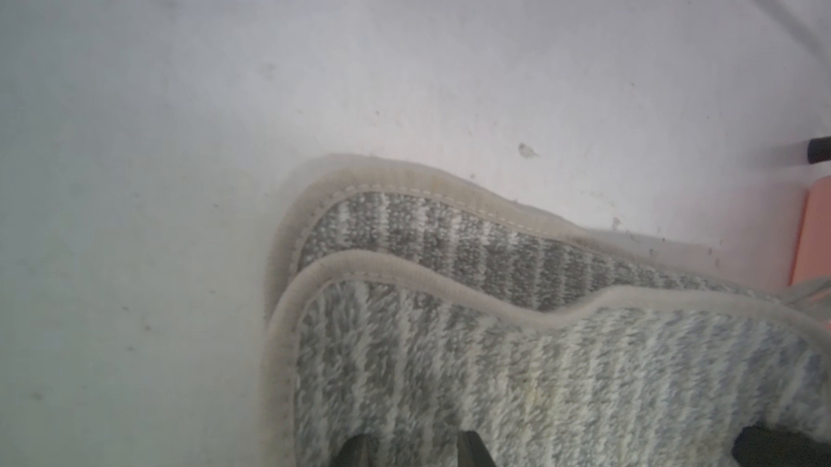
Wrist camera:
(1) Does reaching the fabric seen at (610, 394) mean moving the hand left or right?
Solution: I'm going with right.
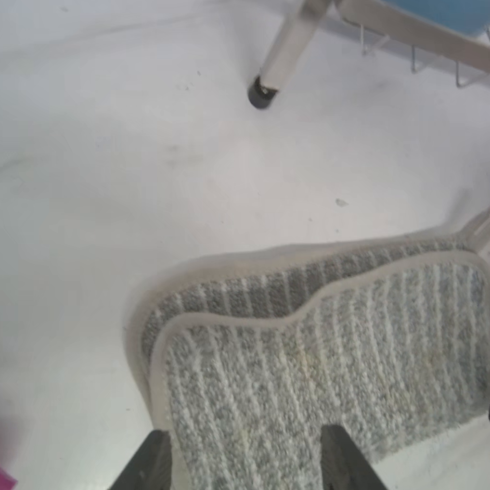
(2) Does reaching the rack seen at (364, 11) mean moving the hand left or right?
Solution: I'm going with right.
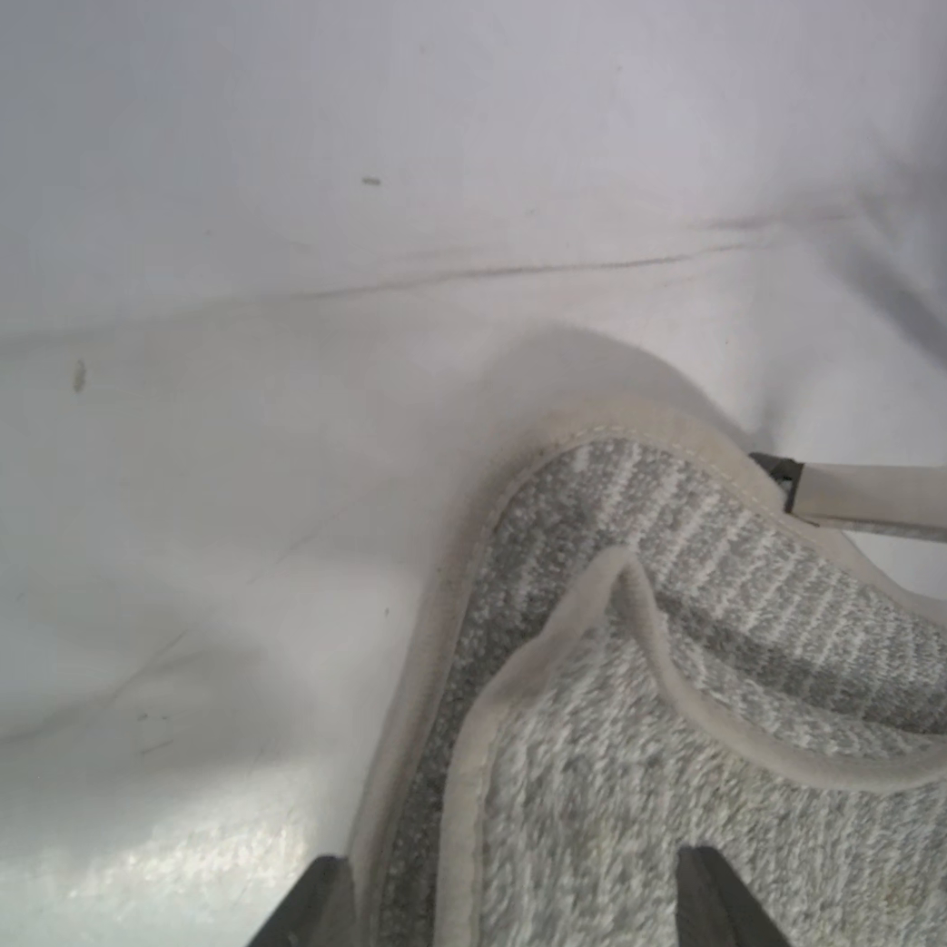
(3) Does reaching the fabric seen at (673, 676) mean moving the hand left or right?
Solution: I'm going with right.
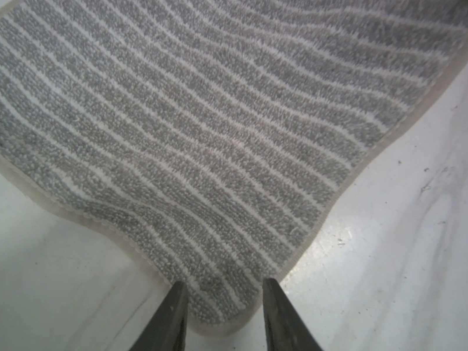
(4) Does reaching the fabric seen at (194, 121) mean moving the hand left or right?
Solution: I'm going with left.
